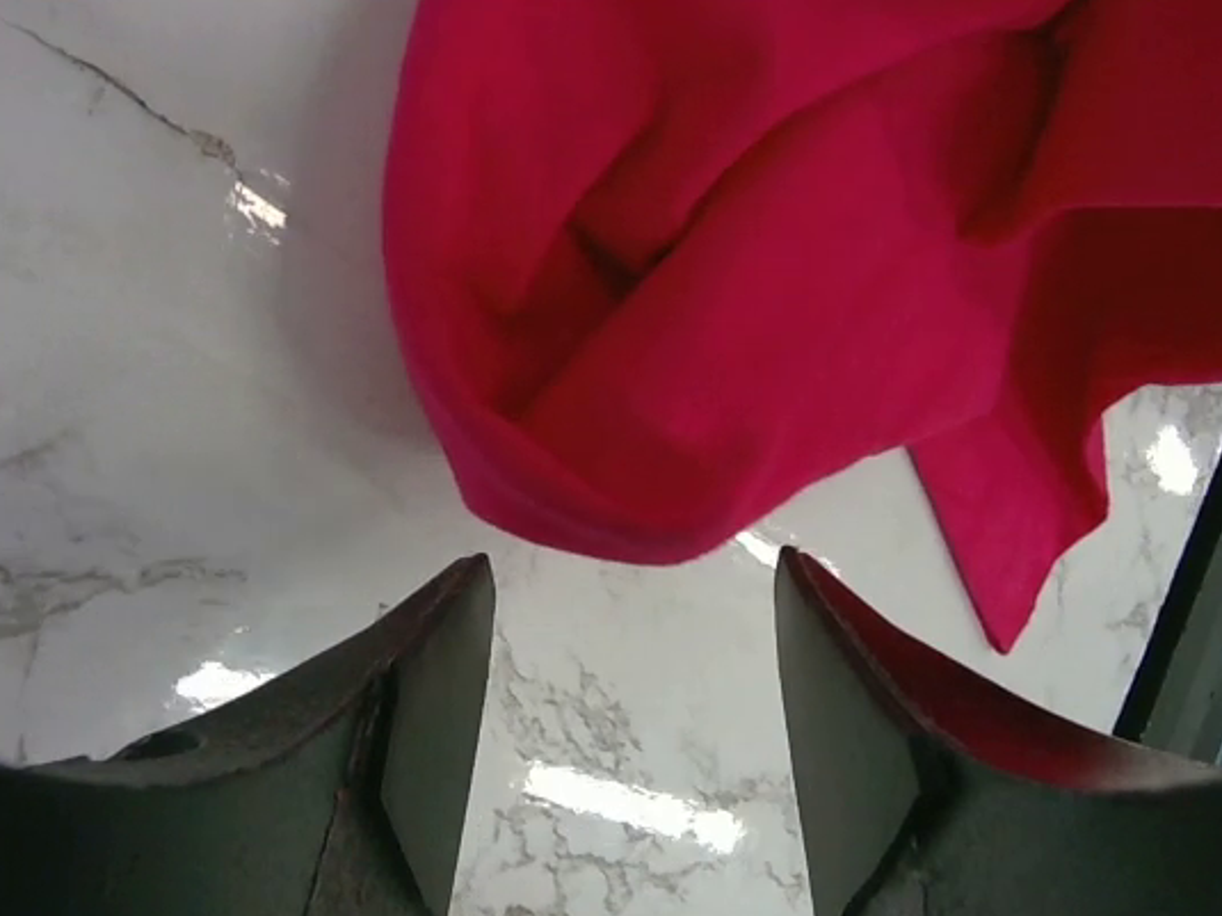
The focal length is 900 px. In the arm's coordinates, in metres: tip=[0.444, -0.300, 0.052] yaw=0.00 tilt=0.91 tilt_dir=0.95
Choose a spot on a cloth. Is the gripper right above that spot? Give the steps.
Cloth: at (766, 197)
Spot straight below the gripper: (628, 574)
Gap right in the image ~ 0.035 m
Gap up in the image ~ 0.063 m
Image right, in the arm's axes = (cos(yaw), sin(yaw)) = (cos(0.00), sin(0.00)) = (1.000, 0.000)
Image up, in the arm's axes = (-sin(yaw), cos(yaw)) = (0.000, 1.000)
Move = gap right * image right + gap up * image up = 0.035 * (1.000, 0.000) + 0.063 * (0.000, 1.000) = (0.035, 0.063) m
Target = tip + move = (0.444, -0.300) + (0.035, 0.063) = (0.479, -0.237) m
Distance to move = sqrt(0.035**2 + 0.063**2) = 0.072 m
Lined up (within 0.02 m)? 0.072 >= 0.02, so no
